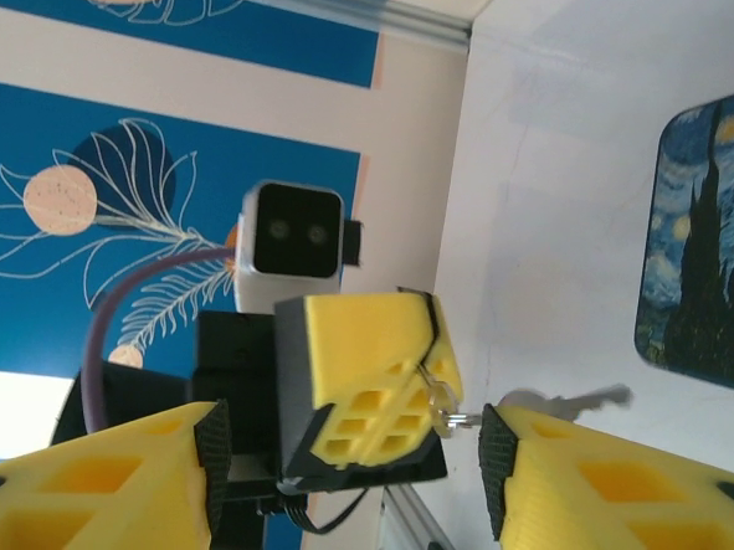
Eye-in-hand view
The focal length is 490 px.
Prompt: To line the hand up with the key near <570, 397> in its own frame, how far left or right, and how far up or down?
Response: The sideways and vertical offset from the gripper's axis to the key near <570, 397> is 17.9 cm right and 21.5 cm down.

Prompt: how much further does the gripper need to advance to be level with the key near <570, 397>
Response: About 23.6 cm along the axis.

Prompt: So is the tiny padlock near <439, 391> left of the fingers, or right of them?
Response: My answer: right.

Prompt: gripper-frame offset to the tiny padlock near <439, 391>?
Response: Move 2.5 cm right, 2.8 cm down and 4.0 cm forward.

